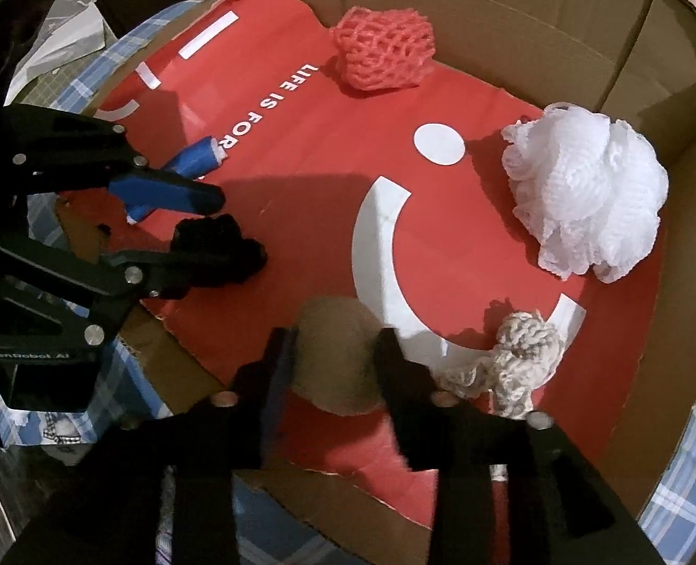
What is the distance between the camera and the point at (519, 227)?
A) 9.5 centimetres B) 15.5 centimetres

B

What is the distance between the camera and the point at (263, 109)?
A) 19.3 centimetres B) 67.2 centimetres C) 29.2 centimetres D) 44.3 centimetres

A

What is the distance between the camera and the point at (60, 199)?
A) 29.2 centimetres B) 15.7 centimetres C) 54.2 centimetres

B

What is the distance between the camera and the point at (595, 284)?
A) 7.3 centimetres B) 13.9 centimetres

B

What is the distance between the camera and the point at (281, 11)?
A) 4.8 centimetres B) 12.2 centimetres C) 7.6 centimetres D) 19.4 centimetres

D

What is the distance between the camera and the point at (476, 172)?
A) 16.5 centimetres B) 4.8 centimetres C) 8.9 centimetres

A

